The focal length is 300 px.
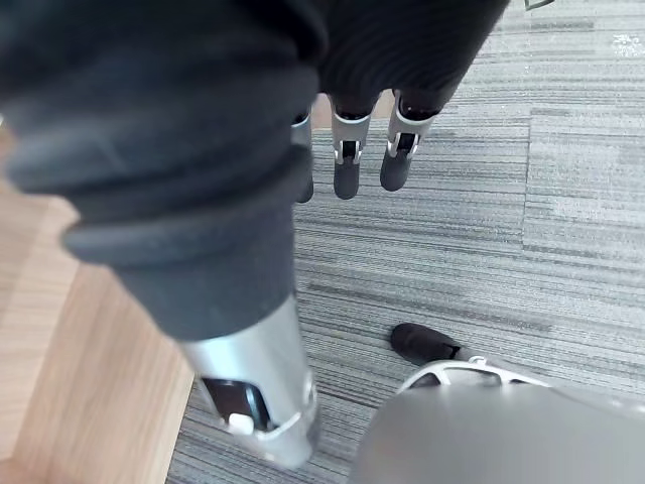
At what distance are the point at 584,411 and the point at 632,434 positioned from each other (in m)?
0.023

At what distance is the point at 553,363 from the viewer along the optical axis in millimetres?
479

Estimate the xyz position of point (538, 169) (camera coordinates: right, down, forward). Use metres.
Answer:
(0.412, -0.154, 0.555)

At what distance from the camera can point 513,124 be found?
58.7 cm

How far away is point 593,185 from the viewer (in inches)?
20.60

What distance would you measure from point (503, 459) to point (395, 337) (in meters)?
0.428

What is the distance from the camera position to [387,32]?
0.207ft

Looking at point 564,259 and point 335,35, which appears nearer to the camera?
point 335,35

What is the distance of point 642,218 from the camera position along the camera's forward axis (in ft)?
1.608

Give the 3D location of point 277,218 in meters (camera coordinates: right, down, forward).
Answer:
(-0.007, -0.007, 0.060)

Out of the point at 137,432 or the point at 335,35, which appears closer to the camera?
the point at 335,35

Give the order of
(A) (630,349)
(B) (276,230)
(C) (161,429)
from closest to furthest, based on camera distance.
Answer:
(B) (276,230) → (A) (630,349) → (C) (161,429)

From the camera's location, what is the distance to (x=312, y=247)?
0.645 meters

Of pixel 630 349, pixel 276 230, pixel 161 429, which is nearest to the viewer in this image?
pixel 276 230

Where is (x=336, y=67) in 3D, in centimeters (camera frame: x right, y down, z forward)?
(0.6, -4.4, 7.2)

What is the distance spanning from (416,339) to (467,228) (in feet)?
0.740

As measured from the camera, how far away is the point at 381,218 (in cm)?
61.7

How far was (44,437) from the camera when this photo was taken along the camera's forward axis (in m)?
0.629

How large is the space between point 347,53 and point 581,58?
0.801 m

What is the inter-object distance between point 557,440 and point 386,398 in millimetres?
438

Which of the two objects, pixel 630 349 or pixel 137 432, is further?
pixel 137 432

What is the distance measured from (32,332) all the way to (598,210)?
1.117 m

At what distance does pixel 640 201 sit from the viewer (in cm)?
49.6
